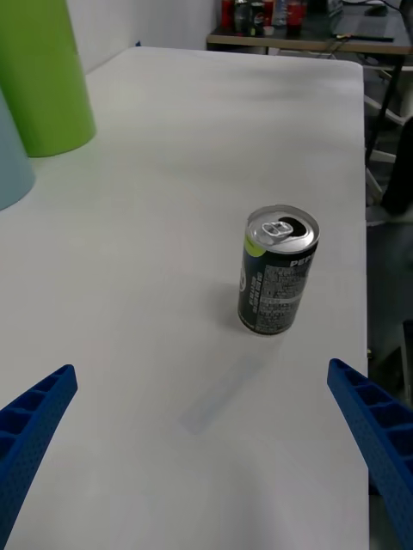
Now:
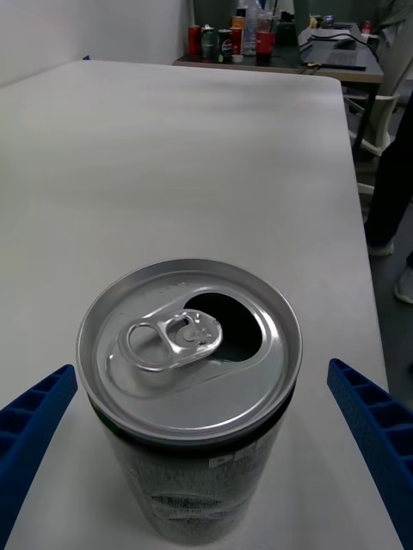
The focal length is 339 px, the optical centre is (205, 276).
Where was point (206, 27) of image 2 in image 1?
[240, 0]
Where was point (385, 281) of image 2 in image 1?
[400, 246]
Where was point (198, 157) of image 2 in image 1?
[248, 141]
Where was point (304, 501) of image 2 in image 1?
[318, 324]
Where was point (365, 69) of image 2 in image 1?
[393, 40]
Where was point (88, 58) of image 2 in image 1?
[139, 43]
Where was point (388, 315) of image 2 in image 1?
[400, 277]
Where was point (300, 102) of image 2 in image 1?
[327, 90]
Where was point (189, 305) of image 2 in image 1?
[279, 221]
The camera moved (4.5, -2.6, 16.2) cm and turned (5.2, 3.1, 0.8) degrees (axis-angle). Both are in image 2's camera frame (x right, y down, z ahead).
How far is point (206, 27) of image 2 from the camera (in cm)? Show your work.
Same point in image 1: (240, 0)
Lens distortion: too large to triangulate
Estimated depth ≈ 133.5 cm
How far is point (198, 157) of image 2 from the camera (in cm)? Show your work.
Same point in image 1: (248, 141)
Lens distortion: small
With the camera's turn undone = (248, 141) rotated by (-5.2, -3.1, -0.8) degrees = (227, 176)
Disparity in x = 227 − 198 = 29 px
Pixels from centre = 227 − 205 = 22 px
Depth = (focal length × move right − pixels from centre × move ahead) / disparity = (339 × 4.5 − 22 × 16.2) / 29 = (1525.5 − 356.4) / 29 = 1169.1 / 29 = 40.3 cm
